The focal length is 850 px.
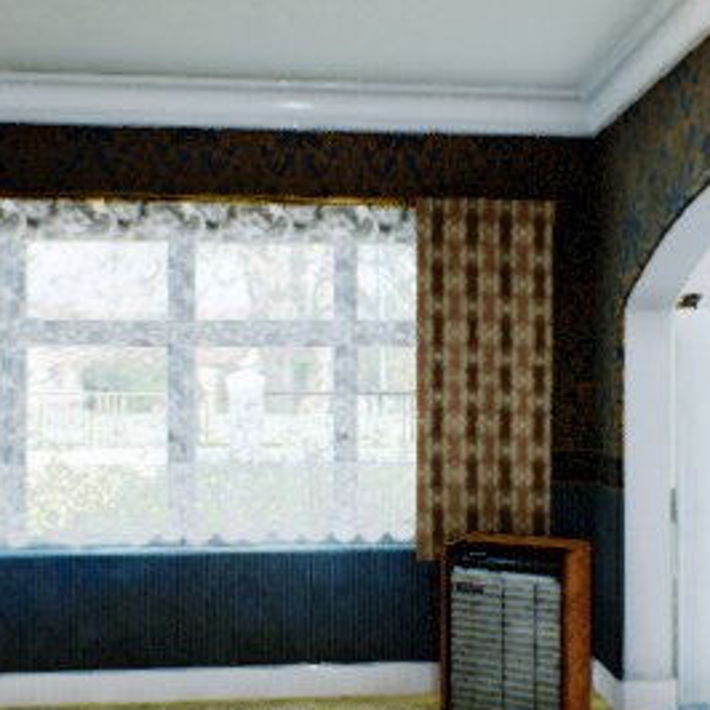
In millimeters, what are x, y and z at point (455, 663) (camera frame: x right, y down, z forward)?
(479, 1448, 3934)

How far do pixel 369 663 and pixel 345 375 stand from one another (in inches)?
60.8

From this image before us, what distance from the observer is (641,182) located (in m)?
3.92

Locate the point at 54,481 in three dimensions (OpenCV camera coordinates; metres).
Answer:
(-5.62, 2.42, 16.41)

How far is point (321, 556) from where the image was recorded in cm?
451

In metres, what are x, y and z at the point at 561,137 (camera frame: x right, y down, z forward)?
(1.14, -1.18, 4.62)

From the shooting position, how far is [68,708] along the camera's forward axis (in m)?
4.38

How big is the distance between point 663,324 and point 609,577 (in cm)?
133

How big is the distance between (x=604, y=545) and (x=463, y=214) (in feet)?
6.20

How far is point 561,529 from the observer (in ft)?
14.9

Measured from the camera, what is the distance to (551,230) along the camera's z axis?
4491 millimetres

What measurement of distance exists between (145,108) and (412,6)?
5.35ft

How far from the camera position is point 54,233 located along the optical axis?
4.62 meters

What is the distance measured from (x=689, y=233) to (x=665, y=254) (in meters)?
0.18

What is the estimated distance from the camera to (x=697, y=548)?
14.1 ft

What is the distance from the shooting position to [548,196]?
15.1ft

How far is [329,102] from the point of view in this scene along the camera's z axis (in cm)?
452

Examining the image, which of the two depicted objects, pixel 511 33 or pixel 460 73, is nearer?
pixel 511 33

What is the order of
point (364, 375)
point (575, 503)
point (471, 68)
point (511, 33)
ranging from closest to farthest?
point (511, 33), point (471, 68), point (575, 503), point (364, 375)

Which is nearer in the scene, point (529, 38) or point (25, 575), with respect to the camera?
point (529, 38)

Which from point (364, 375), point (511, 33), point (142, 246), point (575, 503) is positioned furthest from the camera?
point (364, 375)

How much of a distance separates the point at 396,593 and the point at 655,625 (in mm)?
1334
